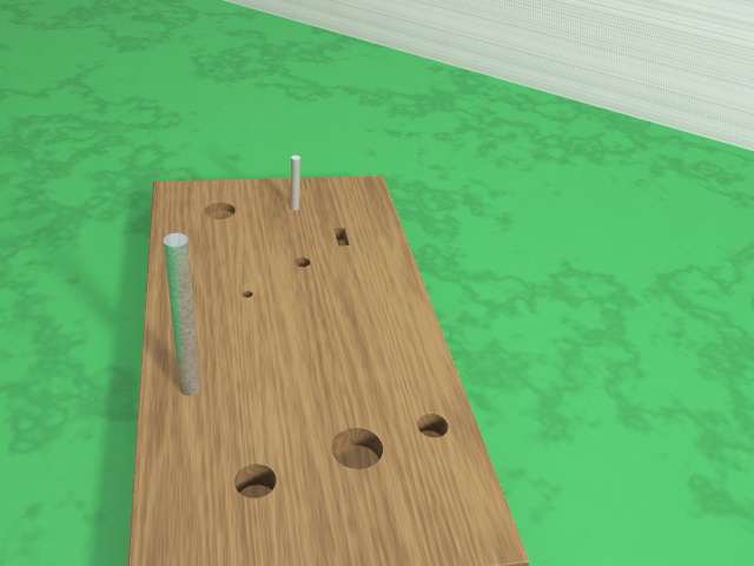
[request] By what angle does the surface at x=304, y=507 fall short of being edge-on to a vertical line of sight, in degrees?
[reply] 90
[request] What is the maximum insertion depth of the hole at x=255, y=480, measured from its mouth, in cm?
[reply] 1
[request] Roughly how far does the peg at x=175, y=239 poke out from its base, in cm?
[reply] 6
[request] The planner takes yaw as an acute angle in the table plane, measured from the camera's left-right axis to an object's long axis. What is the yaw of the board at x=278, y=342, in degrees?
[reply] 79
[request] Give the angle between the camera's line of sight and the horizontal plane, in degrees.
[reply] 38
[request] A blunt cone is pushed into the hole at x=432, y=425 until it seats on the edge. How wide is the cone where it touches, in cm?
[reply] 1
